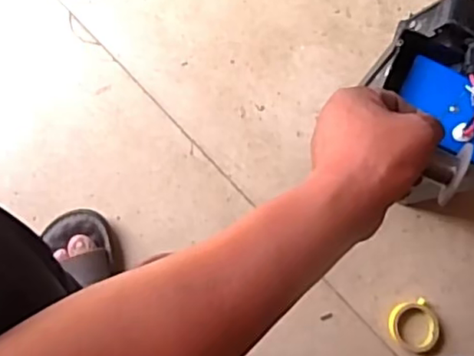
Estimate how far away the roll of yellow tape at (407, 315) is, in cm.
72.7
